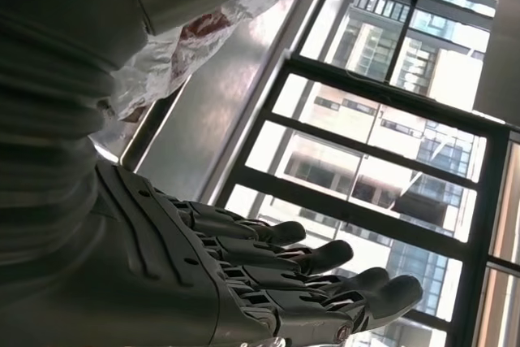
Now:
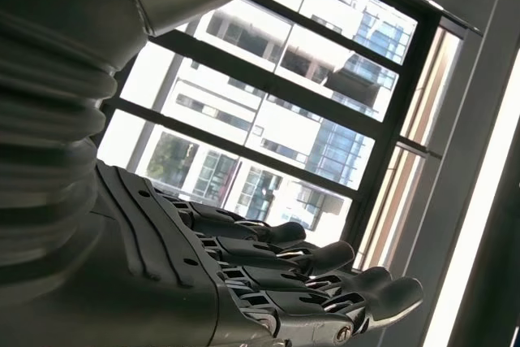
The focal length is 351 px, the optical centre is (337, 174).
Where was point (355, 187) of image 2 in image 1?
[447, 317]
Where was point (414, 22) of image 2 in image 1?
[481, 140]
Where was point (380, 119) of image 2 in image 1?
[463, 239]
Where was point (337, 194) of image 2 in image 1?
[424, 326]
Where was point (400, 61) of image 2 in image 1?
[472, 177]
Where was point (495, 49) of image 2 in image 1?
out of view
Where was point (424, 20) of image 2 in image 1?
[493, 137]
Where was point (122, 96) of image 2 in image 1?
hidden
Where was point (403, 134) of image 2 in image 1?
[490, 253]
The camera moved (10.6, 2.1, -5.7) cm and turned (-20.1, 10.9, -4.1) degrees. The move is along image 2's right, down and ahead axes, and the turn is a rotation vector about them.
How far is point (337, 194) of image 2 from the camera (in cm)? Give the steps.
In image 1: (424, 326)
Lens distortion: small
Without the rotation = (424, 326) rotated by (20.1, -10.9, 4.1) degrees = (345, 195)
Shift in x = 345 − 337 = 8 px, too small to triangulate
Depth by eye ≈ 363.2 cm
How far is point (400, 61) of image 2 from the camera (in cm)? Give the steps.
In image 1: (472, 177)
Lens distortion: small
Without the rotation = (472, 177) rotated by (20.1, -10.9, 4.1) degrees = (408, 60)
Shift in x = 408 − 400 = 8 px, too small to triangulate
Depth by eye ≈ 373.7 cm
